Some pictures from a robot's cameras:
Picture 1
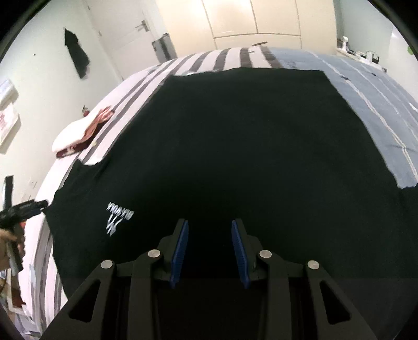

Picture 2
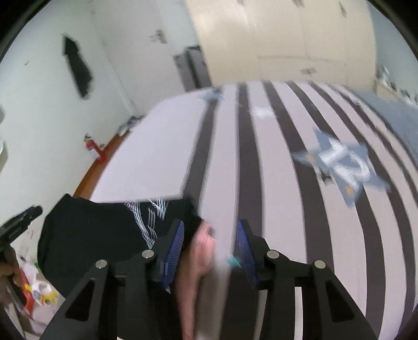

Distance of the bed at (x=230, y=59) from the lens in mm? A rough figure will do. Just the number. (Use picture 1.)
509

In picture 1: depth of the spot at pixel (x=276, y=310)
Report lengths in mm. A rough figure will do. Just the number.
40

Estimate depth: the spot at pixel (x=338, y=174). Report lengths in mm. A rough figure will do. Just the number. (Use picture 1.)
157

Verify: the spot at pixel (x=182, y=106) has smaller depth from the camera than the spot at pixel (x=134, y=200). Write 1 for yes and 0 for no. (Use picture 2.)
0

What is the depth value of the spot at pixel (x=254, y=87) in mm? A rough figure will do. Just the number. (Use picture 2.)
570

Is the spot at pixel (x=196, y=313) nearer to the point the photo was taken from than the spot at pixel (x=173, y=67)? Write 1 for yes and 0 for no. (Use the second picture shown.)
1

